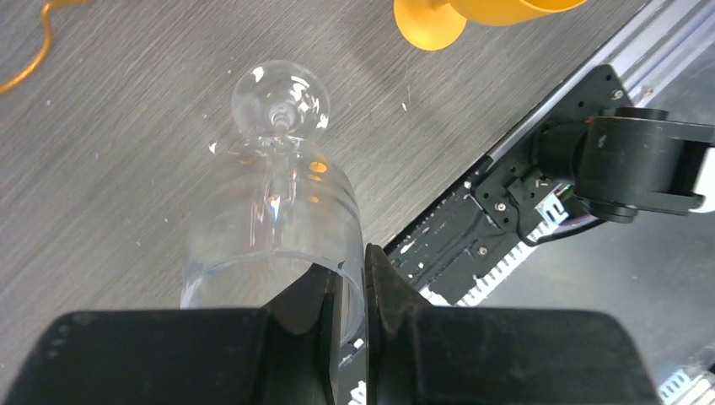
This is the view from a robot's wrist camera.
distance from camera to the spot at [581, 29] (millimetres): 375
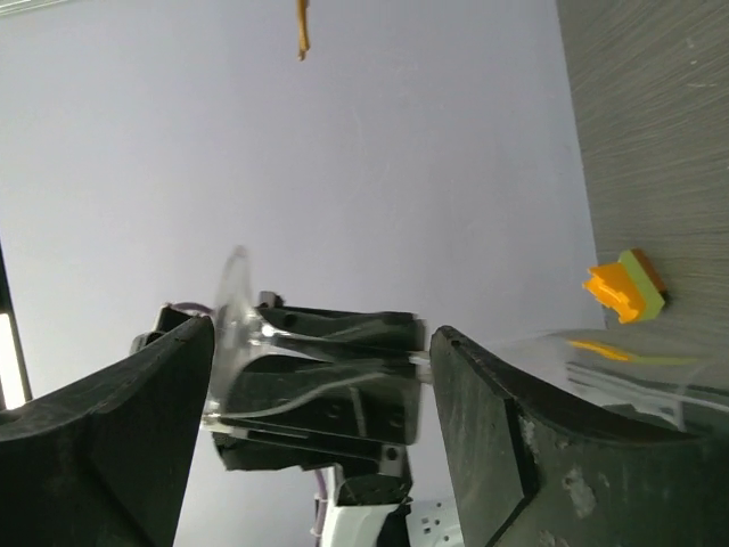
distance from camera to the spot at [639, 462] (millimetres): 51
